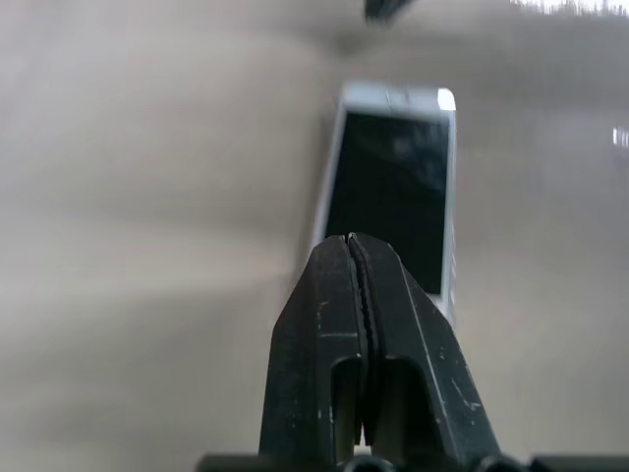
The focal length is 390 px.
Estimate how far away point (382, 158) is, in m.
0.180
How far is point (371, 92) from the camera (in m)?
0.200
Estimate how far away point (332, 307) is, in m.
0.066
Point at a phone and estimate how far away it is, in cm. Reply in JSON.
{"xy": [387, 187], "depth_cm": 17.3}
